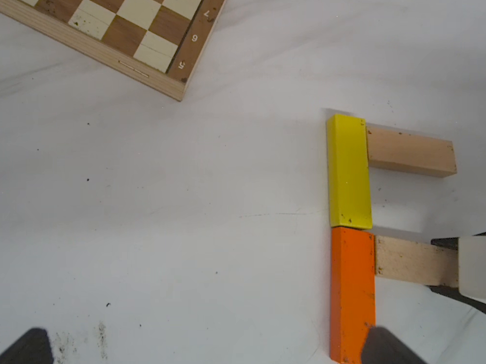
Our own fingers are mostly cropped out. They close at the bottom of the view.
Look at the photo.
1. Is the orange block at (350, 242) left or right of the gripper, and by how much?
The sideways correction needed to align the end effector with the orange block at (350, 242) is 11 centimeters to the right.
2. How far is it, along the gripper's heading, from the fingertips to the yellow block at (347, 151)?
Along the tool axis, the yellow block at (347, 151) sits beyond the tool tip by 18 centimeters.
3. What lateral offset separates the yellow block at (347, 151) from the gripper's fingertips?
The lateral offset of the yellow block at (347, 151) from the gripper fingertips is 11 centimeters to the right.
